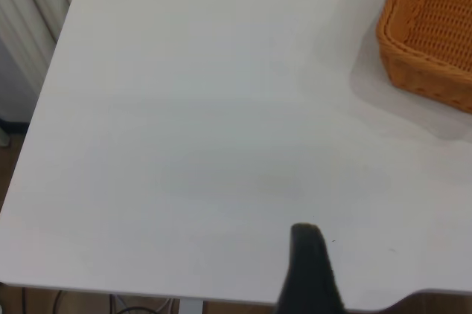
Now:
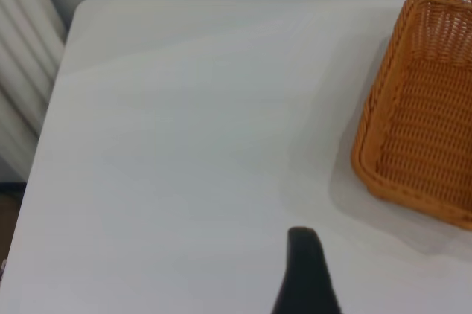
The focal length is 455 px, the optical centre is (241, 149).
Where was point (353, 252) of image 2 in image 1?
[371, 136]
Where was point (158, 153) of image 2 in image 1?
[179, 42]
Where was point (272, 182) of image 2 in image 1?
[292, 72]
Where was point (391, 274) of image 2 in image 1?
[408, 157]
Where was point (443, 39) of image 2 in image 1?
out of view
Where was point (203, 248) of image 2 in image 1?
[222, 127]
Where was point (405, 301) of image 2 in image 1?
[421, 181]
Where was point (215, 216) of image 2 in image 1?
[234, 100]
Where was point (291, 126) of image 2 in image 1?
[314, 23]
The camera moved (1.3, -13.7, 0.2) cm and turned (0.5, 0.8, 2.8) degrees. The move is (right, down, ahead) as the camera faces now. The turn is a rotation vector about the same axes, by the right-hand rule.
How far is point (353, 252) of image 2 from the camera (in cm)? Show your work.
Match in image 1: (371, 136)
Lens distortion: small
With the camera's turn undone = (371, 136) rotated by (-0.5, -0.8, -2.8) degrees = (363, 134)
Shift in y = 134 - 252 = -118 px
Pixels from centre = 134 - 149 = -15 px
Depth = (focal length * move down - pixels from centre * move ahead) / shift = (455 * (-13.7) - (-15) * 0.2) / (-118) = (-6233.5 - (-3)) / (-118) = -6230.5 / (-118) = 52.8 cm
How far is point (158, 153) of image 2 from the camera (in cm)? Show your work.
Match in image 1: (179, 42)
Lens distortion: small
With the camera's turn undone = (179, 42) rotated by (-0.5, -0.8, -2.8) degrees = (168, 49)
Shift in y = 49 - 153 = -104 px
Pixels from centre = 49 - 149 = -100 px
Depth = (focal length * move down - pixels from centre * move ahead) / shift = (455 * (-13.7) - (-100) * 0.2) / (-104) = (-6233.5 - (-20)) / (-104) = -6213.5 / (-104) = 59.7 cm
